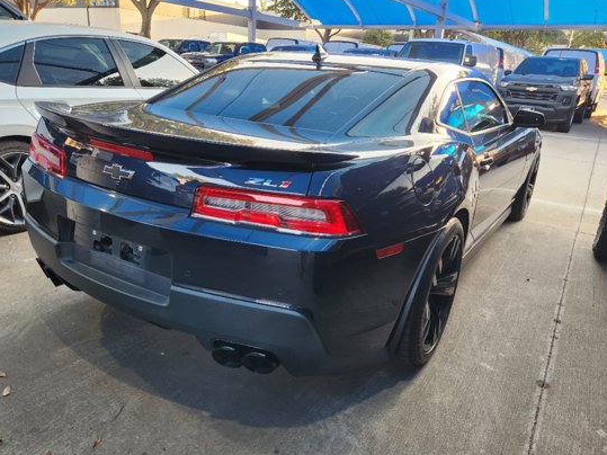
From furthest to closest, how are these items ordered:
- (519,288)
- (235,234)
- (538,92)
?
1. (538,92)
2. (519,288)
3. (235,234)

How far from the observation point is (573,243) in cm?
492

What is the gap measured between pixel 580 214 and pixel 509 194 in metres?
2.13

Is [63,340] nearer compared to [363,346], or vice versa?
[363,346]

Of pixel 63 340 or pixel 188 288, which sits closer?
pixel 188 288

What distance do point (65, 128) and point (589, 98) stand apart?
15989 mm

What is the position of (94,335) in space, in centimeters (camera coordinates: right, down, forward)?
(-114, 58, 286)

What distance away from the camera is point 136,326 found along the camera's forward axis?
9.72 feet

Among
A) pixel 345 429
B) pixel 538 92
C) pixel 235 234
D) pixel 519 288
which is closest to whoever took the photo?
pixel 235 234

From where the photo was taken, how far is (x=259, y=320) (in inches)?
76.6

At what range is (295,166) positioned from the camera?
189cm

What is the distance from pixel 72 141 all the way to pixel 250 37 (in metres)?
24.2

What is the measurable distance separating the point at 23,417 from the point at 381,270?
1.63m

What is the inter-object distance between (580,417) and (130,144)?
234 centimetres

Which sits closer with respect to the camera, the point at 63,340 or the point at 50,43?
the point at 63,340

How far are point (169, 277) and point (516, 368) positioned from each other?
1.92 meters

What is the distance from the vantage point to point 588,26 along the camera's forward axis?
2448 cm

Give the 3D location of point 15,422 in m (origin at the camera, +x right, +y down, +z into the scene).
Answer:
(-1.21, 0.82, 2.19)

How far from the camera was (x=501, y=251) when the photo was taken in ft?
15.0

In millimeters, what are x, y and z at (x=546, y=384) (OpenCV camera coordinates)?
(1236, 800, 2743)

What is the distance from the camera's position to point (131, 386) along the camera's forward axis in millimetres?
2474

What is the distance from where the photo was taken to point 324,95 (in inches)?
110

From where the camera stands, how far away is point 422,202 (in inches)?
91.7
